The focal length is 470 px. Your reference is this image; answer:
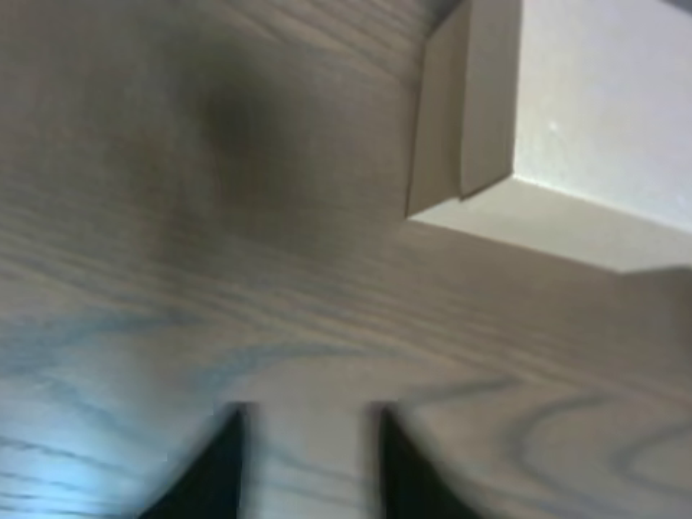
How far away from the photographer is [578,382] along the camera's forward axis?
35.0 cm

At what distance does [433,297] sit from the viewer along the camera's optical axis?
311 mm

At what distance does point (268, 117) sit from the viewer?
284 millimetres

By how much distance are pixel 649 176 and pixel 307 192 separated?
7.19 inches

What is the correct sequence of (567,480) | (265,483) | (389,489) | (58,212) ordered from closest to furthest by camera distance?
(389,489)
(58,212)
(265,483)
(567,480)

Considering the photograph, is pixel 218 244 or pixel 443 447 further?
pixel 443 447

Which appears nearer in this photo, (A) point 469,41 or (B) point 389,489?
(B) point 389,489

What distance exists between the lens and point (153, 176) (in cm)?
25.2

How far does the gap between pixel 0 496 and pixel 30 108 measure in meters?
0.193

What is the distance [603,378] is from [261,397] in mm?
257

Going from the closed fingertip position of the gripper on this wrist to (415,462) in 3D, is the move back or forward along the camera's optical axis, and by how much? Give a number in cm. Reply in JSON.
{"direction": "back", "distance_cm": 2.4}

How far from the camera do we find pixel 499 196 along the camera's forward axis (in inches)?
9.50

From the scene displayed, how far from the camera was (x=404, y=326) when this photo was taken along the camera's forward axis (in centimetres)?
30.0

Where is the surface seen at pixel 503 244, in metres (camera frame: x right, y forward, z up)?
(0.111, 0.341, 0.011)

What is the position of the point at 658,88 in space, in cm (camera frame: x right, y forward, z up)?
(16.7, 26.4, 9.2)

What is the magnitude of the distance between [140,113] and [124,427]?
0.170 m

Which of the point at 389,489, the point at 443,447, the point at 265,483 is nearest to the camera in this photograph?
the point at 389,489

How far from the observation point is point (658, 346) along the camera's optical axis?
0.386 meters

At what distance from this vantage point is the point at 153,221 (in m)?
0.249

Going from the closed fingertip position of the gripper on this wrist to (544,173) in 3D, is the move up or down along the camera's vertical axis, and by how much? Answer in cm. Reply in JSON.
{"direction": "up", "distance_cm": 7.3}

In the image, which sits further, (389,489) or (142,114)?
(142,114)

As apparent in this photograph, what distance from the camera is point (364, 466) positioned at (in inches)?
10.91

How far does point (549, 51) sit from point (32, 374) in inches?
11.78

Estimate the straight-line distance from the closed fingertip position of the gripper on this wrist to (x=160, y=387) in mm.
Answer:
173

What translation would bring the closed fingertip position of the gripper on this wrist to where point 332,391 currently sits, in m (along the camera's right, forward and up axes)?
(0.000, 0.181, -0.044)

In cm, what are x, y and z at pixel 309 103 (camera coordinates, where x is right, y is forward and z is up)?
(-2.4, 29.5, 9.9)

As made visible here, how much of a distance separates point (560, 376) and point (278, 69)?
28.5 centimetres
